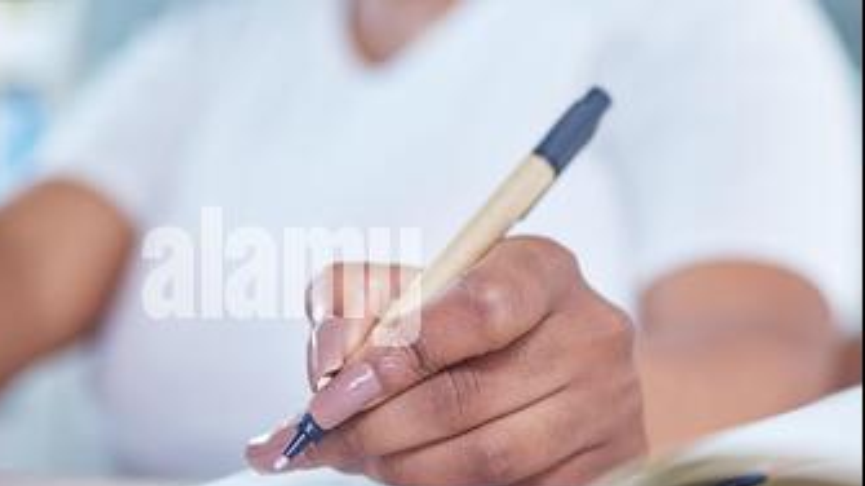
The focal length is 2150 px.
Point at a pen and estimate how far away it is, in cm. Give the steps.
Location: (486, 228)
Opposite edges: (274, 469), (605, 91)
Size in the image = √((605 − 274)² + (469 − 91)²) = 502 px
True size ≈ 13.0 cm
Depth = focal length × true size / size in the image = 2150 × 13.0 / 502 = 55.7 cm
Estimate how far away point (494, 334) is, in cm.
53.0
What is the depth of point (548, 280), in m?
0.536
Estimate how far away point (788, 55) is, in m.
0.765
